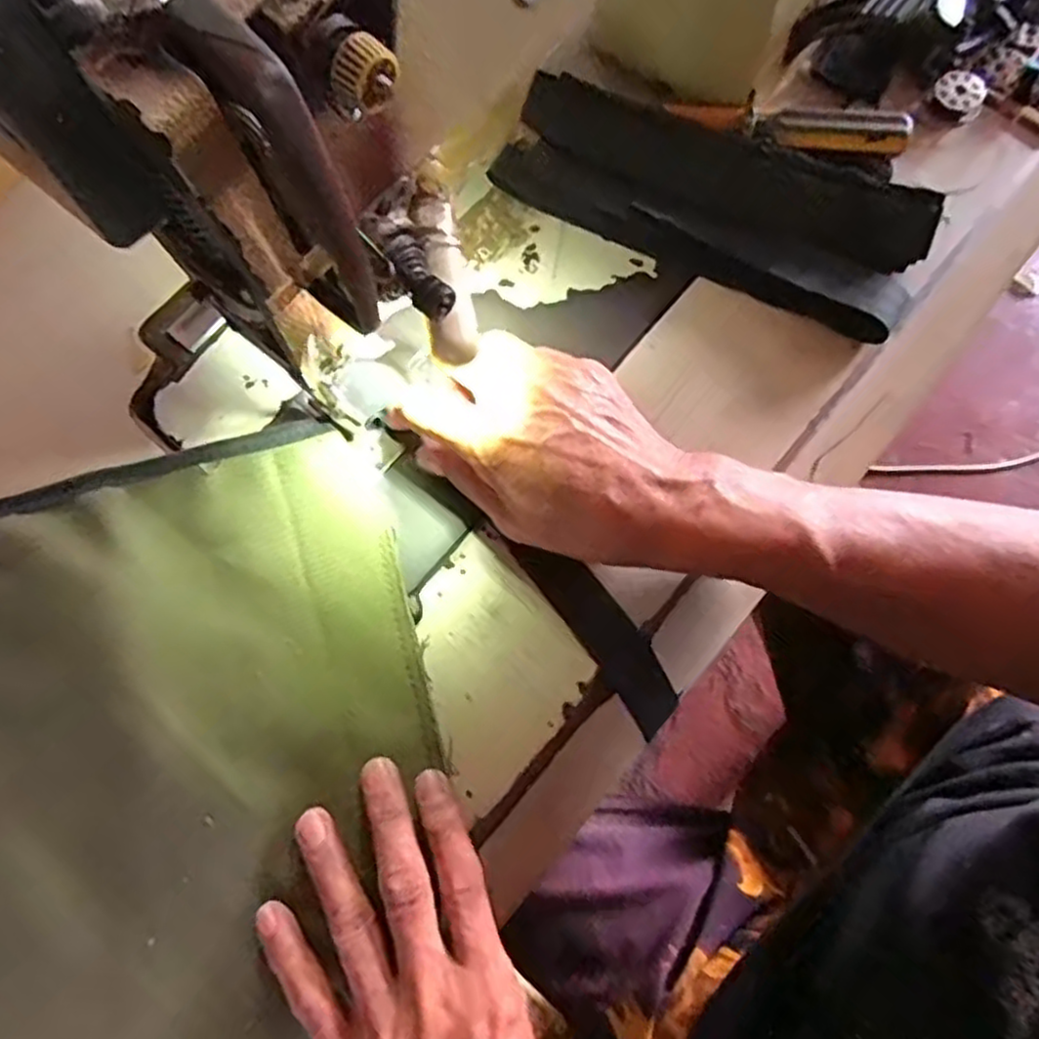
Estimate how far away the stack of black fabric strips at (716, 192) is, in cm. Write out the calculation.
Endpoints: (522, 108), (920, 261)
Actual span ~ 22.1 cm
Apparent span = sqrt((920 - 522)**2 + (261 - 108)**2) = 426 px
Focal length ~ 740 px
Depth = focal length * actual span / apparent span = 740 * 22.1 / 426 = 38.4 cm
